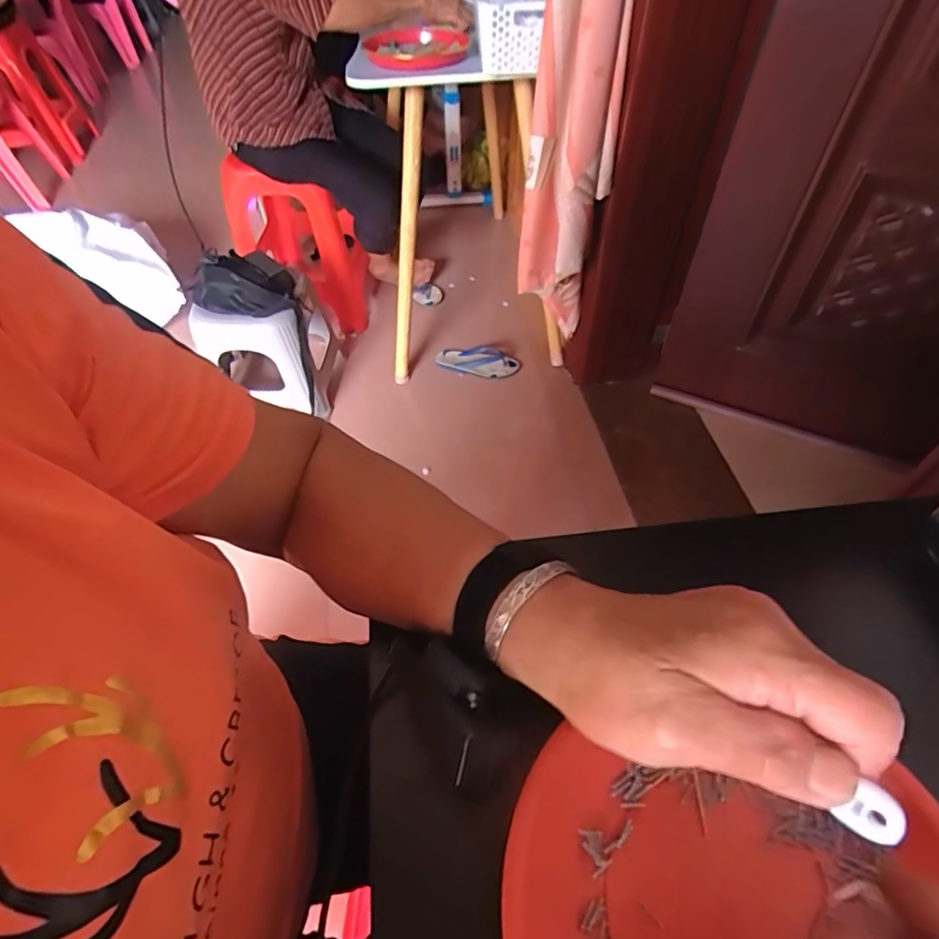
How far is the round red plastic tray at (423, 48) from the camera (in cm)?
111.3
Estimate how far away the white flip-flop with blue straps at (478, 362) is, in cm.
162.5
